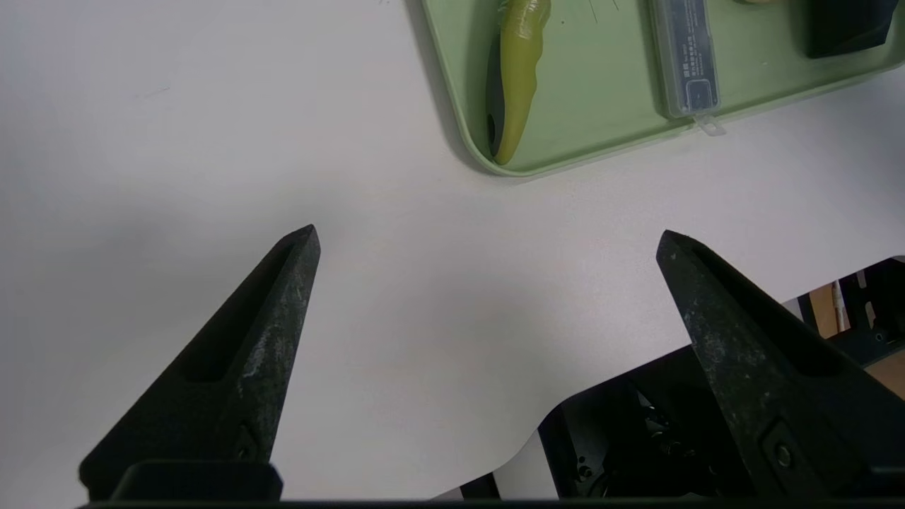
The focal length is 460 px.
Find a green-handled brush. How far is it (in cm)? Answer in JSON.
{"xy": [517, 50], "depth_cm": 24.8}
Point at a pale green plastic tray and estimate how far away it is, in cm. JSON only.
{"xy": [595, 117], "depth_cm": 29.1}
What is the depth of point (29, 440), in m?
0.221
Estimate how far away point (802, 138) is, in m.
0.336
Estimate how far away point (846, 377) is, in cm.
7.6
